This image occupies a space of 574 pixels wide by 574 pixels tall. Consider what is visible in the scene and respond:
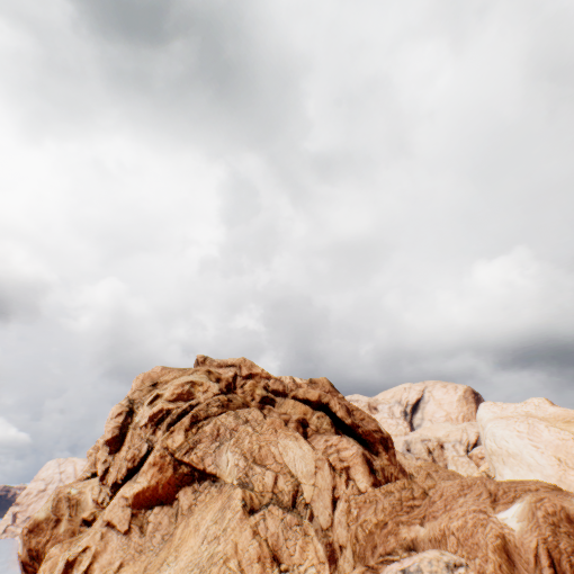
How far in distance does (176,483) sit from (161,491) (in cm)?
112

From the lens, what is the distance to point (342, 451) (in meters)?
33.8

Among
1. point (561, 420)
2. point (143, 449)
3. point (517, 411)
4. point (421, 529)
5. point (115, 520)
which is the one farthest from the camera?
point (517, 411)

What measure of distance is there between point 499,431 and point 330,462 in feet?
50.9

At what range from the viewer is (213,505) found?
25862 mm

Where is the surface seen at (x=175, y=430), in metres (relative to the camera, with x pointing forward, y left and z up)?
(29.46, 9.25, -12.20)

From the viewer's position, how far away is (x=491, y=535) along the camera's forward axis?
1985cm

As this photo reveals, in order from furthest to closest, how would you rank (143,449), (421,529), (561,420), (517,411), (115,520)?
(517,411), (561,420), (143,449), (115,520), (421,529)

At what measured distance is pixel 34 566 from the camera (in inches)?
1440

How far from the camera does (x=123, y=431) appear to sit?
30.9 meters

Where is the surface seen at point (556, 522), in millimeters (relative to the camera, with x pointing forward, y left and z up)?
(19431, -14439, -12915)

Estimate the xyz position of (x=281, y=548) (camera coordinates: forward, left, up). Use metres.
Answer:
(23.99, 0.37, -17.81)

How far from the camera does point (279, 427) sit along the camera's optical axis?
32.4m

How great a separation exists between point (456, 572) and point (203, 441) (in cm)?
1903

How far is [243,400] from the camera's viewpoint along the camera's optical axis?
121 feet

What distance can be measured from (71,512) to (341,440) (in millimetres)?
28667

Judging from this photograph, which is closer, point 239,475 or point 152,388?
point 239,475

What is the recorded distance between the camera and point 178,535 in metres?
25.0

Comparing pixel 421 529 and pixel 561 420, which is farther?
pixel 561 420

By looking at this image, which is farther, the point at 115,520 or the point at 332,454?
the point at 332,454

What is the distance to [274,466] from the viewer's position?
28929mm

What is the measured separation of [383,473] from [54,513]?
34.2 meters

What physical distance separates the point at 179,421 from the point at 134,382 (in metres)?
8.41
